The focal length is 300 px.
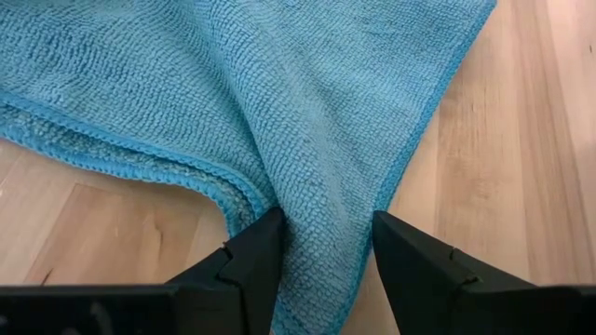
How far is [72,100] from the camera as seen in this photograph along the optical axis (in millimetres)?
106

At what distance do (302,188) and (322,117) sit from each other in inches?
1.31

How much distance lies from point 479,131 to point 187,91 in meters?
0.129

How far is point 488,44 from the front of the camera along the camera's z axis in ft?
0.512

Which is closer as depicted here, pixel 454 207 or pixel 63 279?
pixel 63 279

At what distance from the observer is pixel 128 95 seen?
110mm

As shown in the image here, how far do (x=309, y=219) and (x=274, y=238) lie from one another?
0.017 m

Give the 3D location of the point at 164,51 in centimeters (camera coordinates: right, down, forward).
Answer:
(-5.3, -4.6, 11.6)

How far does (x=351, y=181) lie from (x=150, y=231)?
7.3cm

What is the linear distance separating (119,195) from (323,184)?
71 mm

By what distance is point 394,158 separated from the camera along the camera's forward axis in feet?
0.391

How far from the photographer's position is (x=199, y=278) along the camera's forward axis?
0.060m

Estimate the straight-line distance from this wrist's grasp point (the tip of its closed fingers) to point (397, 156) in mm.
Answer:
39

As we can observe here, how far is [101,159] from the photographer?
0.336 ft

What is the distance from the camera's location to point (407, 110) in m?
0.128

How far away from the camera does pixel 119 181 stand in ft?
0.346

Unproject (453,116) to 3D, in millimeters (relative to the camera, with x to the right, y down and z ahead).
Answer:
(71, -25, 140)

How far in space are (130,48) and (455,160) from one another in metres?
0.141

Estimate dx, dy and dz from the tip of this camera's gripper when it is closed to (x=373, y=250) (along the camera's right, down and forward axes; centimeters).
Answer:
(1.7, 1.0, 0.0)

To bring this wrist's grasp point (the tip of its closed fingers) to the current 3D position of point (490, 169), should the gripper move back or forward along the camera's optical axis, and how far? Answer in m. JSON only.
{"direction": "forward", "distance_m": 0.024}

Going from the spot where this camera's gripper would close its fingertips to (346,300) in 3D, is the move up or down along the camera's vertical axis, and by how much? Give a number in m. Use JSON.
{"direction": "down", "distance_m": 0.023}

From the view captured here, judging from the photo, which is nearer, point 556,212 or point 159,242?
point 159,242

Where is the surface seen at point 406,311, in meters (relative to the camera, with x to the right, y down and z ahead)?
(0.028, 0.037, 0.079)

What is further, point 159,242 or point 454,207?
point 454,207

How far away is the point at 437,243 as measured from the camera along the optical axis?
77 mm
